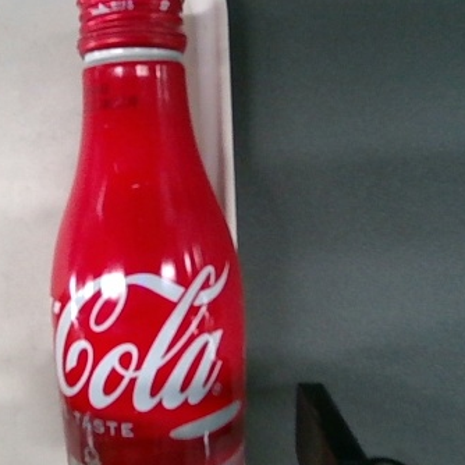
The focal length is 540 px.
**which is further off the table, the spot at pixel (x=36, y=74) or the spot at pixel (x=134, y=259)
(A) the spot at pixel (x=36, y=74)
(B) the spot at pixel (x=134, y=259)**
B

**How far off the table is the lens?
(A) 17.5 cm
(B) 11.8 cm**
A

